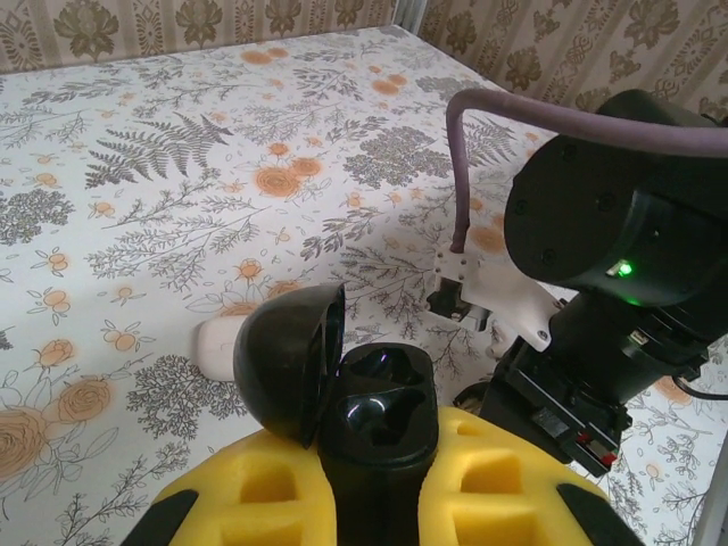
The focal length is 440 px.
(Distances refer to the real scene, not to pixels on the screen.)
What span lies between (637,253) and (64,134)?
475 mm

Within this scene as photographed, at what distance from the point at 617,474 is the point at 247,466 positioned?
32.9 centimetres

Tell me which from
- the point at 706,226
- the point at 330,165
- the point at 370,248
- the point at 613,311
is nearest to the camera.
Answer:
the point at 706,226

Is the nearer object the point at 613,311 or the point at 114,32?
the point at 613,311

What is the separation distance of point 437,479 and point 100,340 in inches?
11.48

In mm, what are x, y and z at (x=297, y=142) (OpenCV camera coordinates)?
(-78, -145, 489)

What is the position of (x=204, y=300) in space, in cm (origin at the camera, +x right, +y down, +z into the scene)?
(-12.1, 2.0, 32.7)

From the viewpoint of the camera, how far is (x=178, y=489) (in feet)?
0.21

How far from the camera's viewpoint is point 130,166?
404 mm

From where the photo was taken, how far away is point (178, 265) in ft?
1.13

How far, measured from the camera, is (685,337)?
199 millimetres

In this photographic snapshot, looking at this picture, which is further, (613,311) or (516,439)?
(613,311)

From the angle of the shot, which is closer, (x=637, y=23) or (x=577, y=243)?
(x=577, y=243)

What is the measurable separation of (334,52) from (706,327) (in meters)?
0.63

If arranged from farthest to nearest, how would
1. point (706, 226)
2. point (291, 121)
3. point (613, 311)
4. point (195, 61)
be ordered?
point (195, 61) → point (291, 121) → point (613, 311) → point (706, 226)

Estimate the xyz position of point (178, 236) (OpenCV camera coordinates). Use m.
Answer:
(-0.156, -0.031, 0.362)

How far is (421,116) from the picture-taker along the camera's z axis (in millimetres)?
598

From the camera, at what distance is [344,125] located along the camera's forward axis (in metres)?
0.54

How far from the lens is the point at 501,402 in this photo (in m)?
0.25

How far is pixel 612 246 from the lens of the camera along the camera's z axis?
0.14m

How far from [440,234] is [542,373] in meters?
0.23

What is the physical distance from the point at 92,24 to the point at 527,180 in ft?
1.87

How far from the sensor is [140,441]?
10.02 inches
